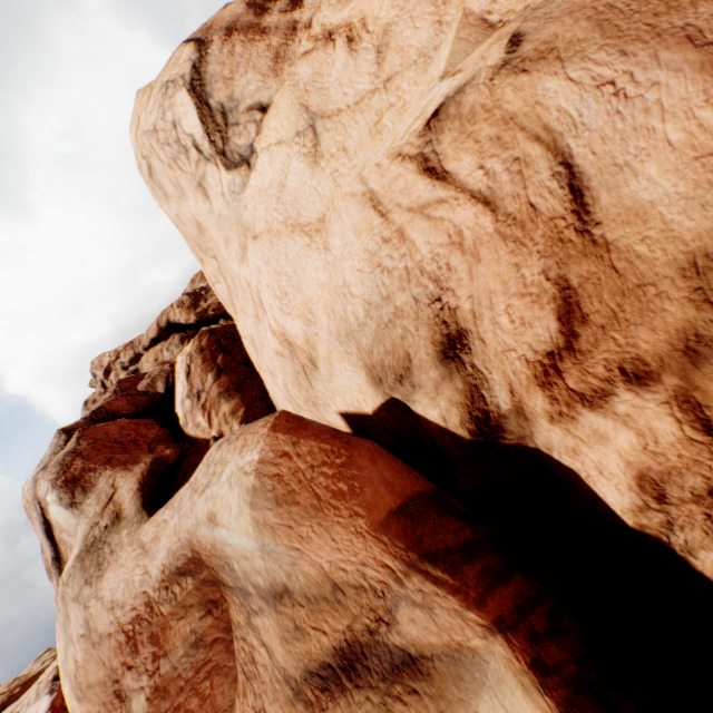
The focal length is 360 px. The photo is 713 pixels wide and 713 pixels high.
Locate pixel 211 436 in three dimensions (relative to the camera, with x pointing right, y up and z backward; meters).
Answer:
(-3.37, -1.85, -8.27)

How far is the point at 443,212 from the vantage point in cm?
364

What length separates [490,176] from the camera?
3385mm

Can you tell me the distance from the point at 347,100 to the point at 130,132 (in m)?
9.11

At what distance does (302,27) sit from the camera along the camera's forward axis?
6.62 meters

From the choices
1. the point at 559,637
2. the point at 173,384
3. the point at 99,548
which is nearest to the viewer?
the point at 559,637

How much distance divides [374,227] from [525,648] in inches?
165

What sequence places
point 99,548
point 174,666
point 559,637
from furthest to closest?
point 99,548 → point 174,666 → point 559,637

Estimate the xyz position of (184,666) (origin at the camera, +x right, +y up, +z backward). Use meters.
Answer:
(-2.10, -3.78, -4.34)

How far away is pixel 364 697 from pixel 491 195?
489 centimetres

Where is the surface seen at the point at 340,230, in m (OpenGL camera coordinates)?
(-0.21, 1.64, -4.62)

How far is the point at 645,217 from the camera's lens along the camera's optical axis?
283cm

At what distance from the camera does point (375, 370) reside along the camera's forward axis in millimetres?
4293

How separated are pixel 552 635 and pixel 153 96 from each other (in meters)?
12.3

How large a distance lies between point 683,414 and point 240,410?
296 inches

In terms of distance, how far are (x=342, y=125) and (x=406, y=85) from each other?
1.07 meters

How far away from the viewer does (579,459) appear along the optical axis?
10.6 ft

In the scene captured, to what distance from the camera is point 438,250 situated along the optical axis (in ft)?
12.0

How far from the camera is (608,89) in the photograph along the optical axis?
9.18 feet

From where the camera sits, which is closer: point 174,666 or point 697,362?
point 697,362

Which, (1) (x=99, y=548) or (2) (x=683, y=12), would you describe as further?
(1) (x=99, y=548)

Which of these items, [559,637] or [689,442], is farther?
[559,637]

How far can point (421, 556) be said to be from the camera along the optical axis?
10.3 ft
